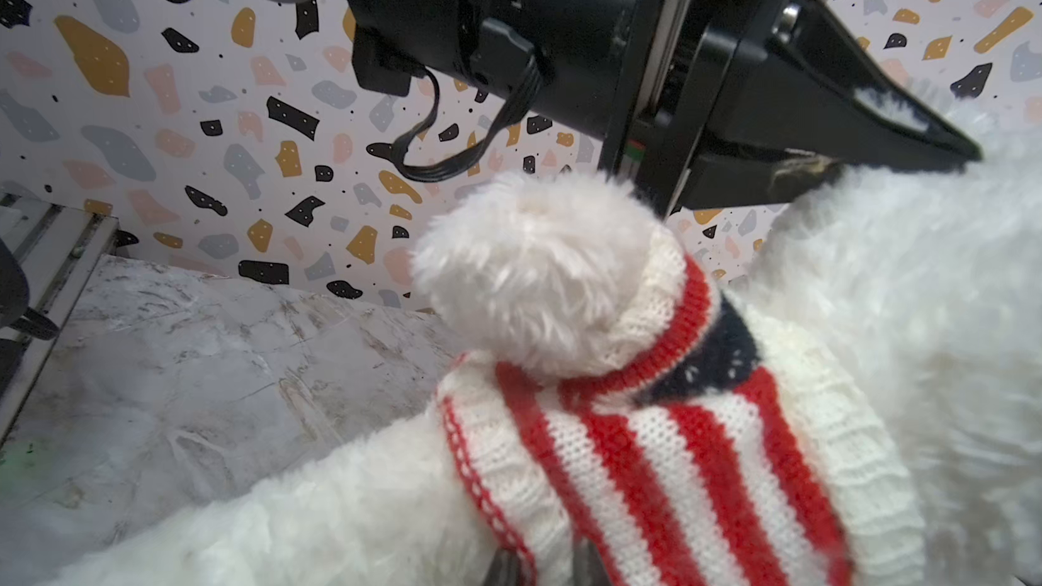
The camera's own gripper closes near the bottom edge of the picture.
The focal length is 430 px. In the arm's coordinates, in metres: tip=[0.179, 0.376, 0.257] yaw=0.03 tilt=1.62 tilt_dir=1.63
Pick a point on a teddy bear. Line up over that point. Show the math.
Teddy bear: at (860, 427)
Spot straight below the gripper: (541, 561)
Offset right in the image ≈ 0.050 m
Offset up in the image ≈ 0.010 m
Image right, in the arm's axes = (cos(yaw), sin(yaw)) = (cos(0.03), sin(0.03)) = (1.000, 0.030)
Image up, in the arm's axes = (-sin(yaw), cos(yaw)) = (-0.030, 1.000)
Move = offset right · image right + offset up · image up = 0.050 · (1.000, 0.030) + 0.010 · (-0.030, 1.000) = (0.050, 0.011) m
Target = tip + move = (0.179, 0.376) + (0.050, 0.011) = (0.229, 0.387) m
Length of the move = √(0.050² + 0.011²) = 0.051 m
Lined up already (within 0.02 m)? 0.051 ≥ 0.02, so no
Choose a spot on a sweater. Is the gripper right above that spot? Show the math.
Sweater: at (717, 459)
Spot straight below the gripper: (541, 561)
Offset right in the image ≈ 0.025 m
Offset up in the image ≈ 0.008 m
Image right, in the arm's axes = (cos(yaw), sin(yaw)) = (cos(0.03), sin(0.03)) = (1.000, 0.030)
Image up, in the arm's axes = (-sin(yaw), cos(yaw)) = (-0.030, 1.000)
Move = offset right · image right + offset up · image up = 0.025 · (1.000, 0.030) + 0.008 · (-0.030, 1.000) = (0.025, 0.009) m
Target = tip + move = (0.179, 0.376) + (0.025, 0.009) = (0.204, 0.385) m
Length of the move = √(0.025² + 0.009²) = 0.027 m
Lined up (within 0.02 m)? 0.027 ≥ 0.02, so no
